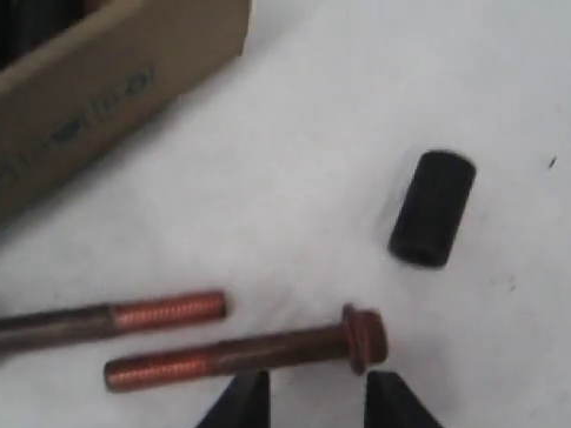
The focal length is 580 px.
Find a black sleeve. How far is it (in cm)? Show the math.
Location: (431, 208)
Edges: (413, 265), (451, 152)
Span in pixels = √((451 - 413)² + (265 - 152)²) = 119 px
Actual span ≈ 3.5 cm
Distance from the camera = focal length × actual span / span in pixels = 580 × 3.5 / 119 = 17.1 cm
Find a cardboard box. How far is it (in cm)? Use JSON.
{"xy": [67, 95], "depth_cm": 13.4}
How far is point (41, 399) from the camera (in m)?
0.155
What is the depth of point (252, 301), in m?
0.170
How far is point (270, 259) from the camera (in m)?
0.174
